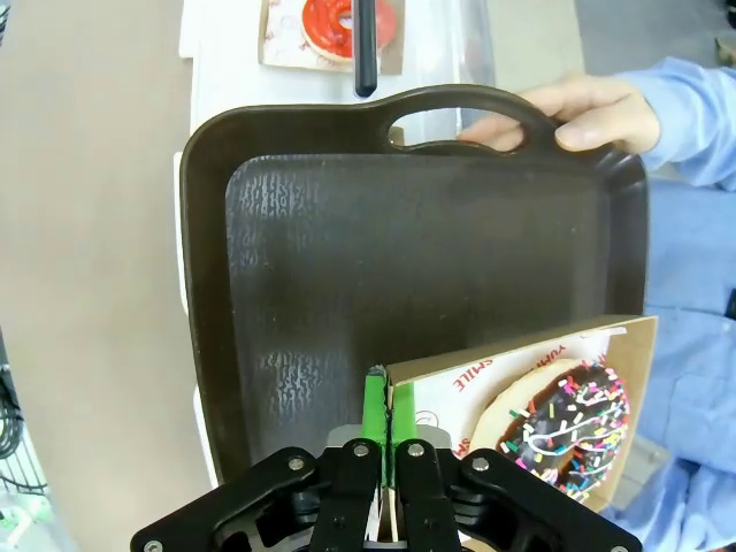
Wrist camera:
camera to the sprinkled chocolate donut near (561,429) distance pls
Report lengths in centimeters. 15.4
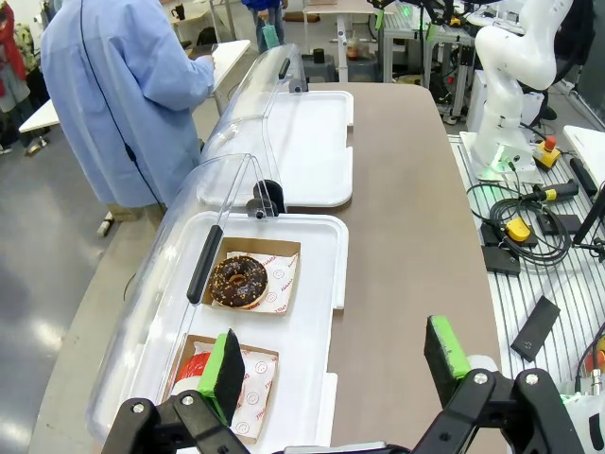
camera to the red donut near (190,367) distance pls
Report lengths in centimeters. 42.7
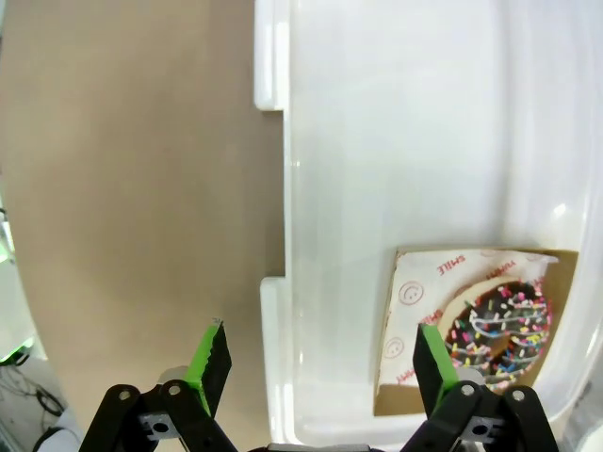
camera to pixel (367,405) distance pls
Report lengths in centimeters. 25.6
